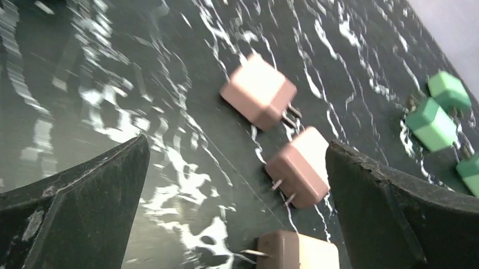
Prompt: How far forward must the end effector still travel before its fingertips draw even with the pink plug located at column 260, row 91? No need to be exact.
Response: Looks like 7 cm.

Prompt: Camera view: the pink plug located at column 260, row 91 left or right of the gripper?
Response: Right, judging by the image.

